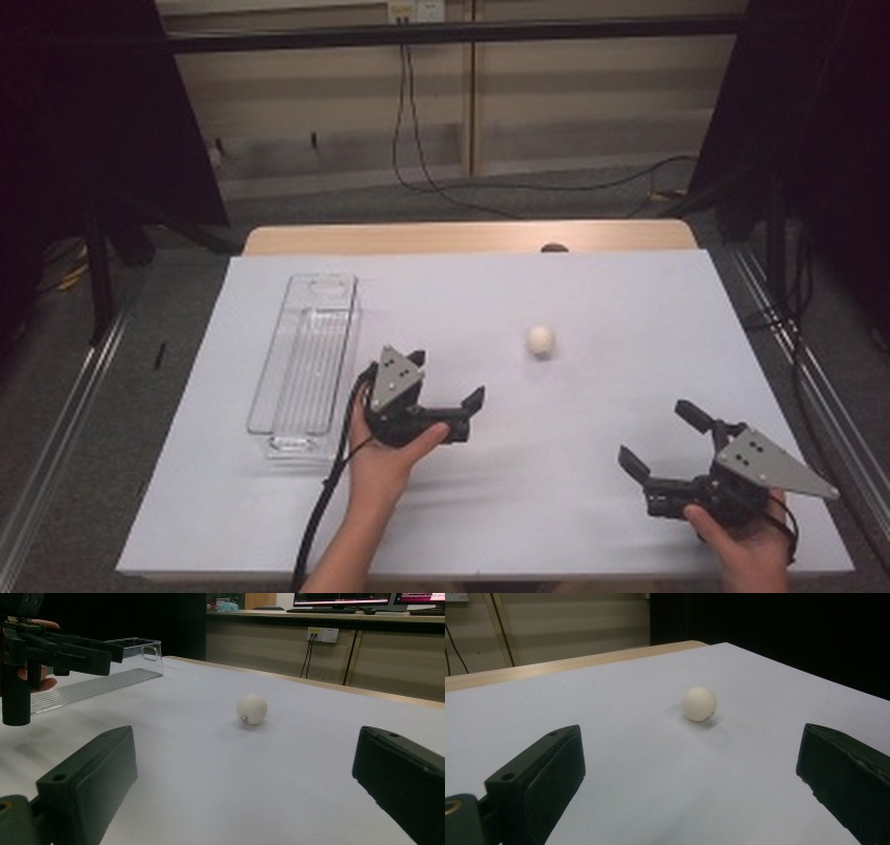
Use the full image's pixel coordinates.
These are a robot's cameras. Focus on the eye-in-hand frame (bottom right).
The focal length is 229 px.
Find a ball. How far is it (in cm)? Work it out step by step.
Position in the image: (699, 703)
Endpoints: (699, 686), (699, 721)
Size in pixels = 721 − 686 = 35 px
Real size ≈ 3.8 cm
Depth = focal length × real size / size in pixels = 229 × 3.8 / 35 = 24.9 cm
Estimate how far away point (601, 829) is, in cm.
15.3
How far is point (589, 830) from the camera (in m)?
0.152
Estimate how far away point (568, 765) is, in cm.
7.3
